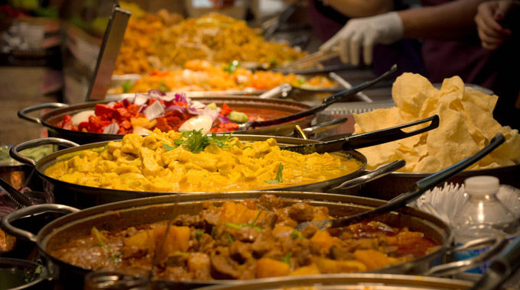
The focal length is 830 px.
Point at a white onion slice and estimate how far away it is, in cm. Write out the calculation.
Location: (197, 124)
Edges: (179, 127), (212, 121)
Size in pixels = √((212 − 179)² + (127 − 121)²) = 34 px
Physical size ≈ 5.7 cm
Depth = focal length × physical size ÷ size in pixels = 830 × 5.7 ÷ 34 = 139.1 cm
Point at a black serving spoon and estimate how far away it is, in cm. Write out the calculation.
Location: (412, 192)
Edges: (297, 229), (504, 140)
Size in pixels = √((504 − 297)² + (229 − 140)²) = 225 px
Physical size ≈ 24.4 cm
Depth = focal length × physical size ÷ size in pixels = 830 × 24.4 ÷ 225 = 90.0 cm
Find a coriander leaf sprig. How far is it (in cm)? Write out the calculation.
Location: (199, 141)
Edges: (163, 143), (232, 138)
Size in pixels = √((232 − 163)² + (143 − 138)²) = 69 px
Physical size ≈ 9.5 cm
Depth = focal length × physical size ÷ size in pixels = 830 × 9.5 ÷ 69 = 114.3 cm
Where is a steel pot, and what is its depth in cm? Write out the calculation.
Location: (112, 196)
Edges: (17, 159), (402, 165)
Size in pixels = √((402 − 17)² + (165 − 159)²) = 385 px
Physical size ≈ 45.8 cm
Depth = focal length × physical size ÷ size in pixels = 830 × 45.8 ÷ 385 = 98.7 cm
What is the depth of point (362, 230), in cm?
90.9
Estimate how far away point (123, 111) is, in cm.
142.2
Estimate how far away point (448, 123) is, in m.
1.150
